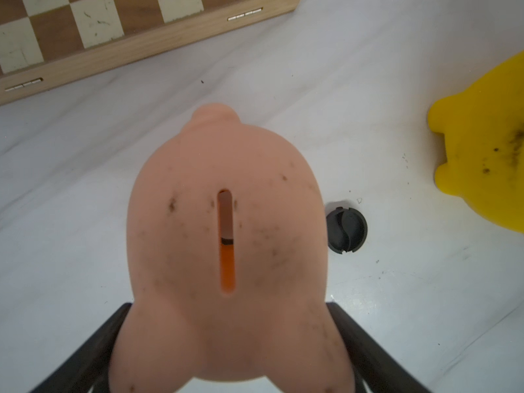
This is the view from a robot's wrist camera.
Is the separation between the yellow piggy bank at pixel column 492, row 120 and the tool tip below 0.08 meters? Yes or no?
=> No.
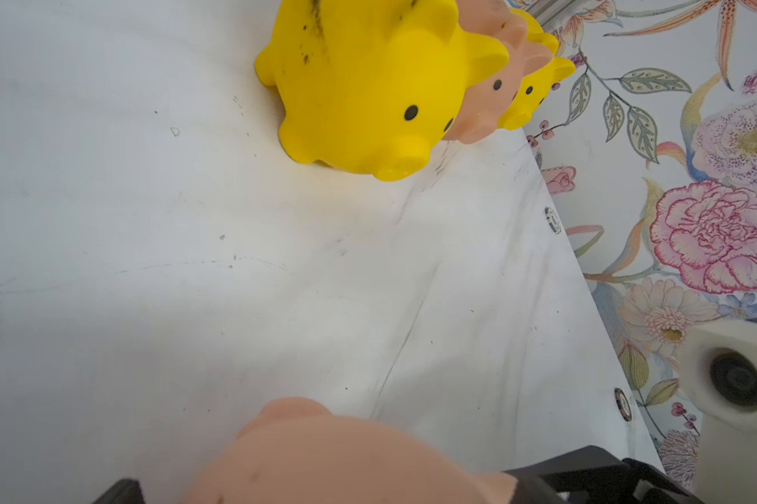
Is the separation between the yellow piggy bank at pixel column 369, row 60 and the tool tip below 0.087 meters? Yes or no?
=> No.
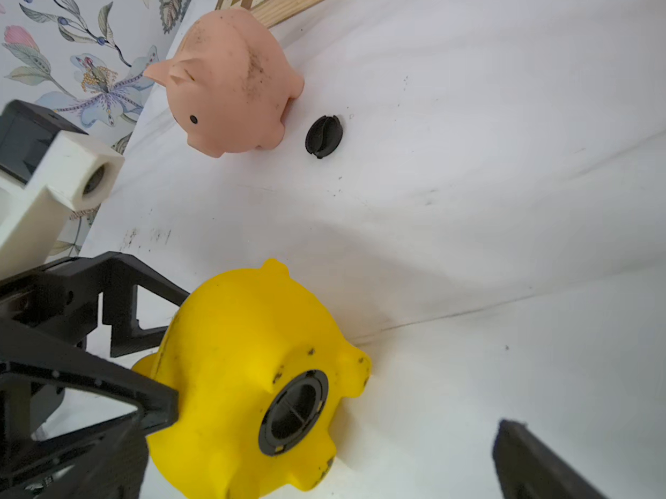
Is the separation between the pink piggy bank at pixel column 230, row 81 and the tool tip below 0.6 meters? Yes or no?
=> Yes.
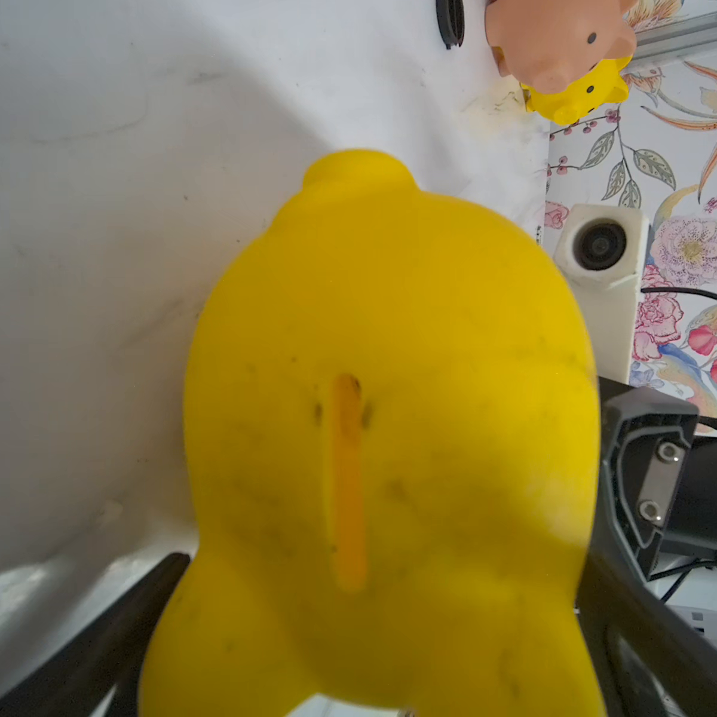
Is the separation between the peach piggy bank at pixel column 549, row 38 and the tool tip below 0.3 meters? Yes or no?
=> No.
